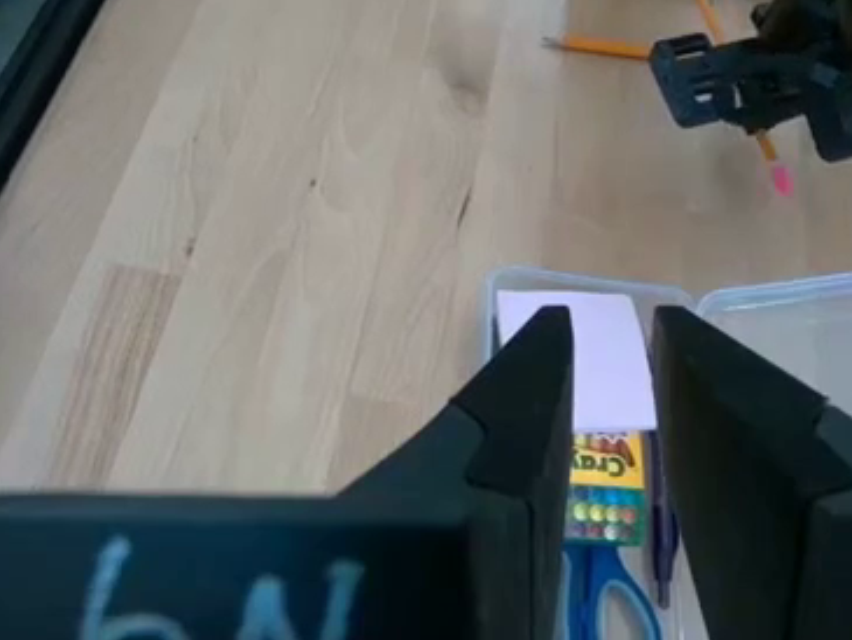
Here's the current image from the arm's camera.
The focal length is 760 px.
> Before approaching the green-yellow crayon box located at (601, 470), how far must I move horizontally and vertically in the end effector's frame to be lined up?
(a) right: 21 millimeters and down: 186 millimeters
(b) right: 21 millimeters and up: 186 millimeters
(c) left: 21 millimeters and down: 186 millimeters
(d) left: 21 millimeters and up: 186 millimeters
(a) right: 21 millimeters and down: 186 millimeters
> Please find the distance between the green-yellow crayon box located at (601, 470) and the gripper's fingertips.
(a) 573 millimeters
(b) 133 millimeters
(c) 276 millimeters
(c) 276 millimeters
